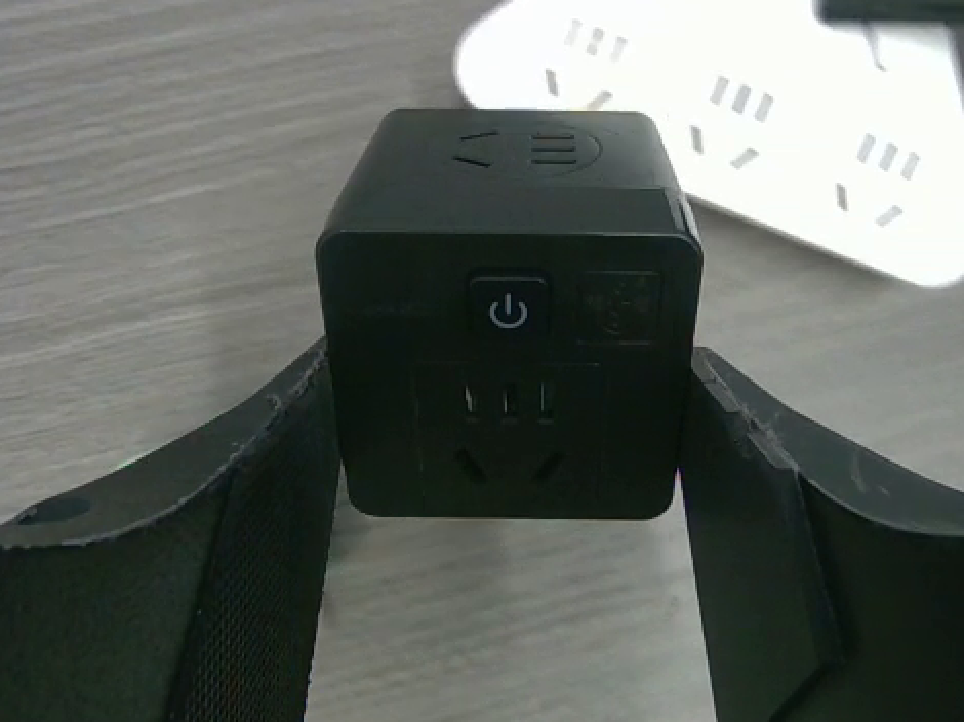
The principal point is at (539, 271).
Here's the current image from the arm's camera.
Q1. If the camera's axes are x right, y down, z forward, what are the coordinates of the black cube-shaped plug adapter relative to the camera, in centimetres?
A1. [-0.4, -0.2, 11.8]

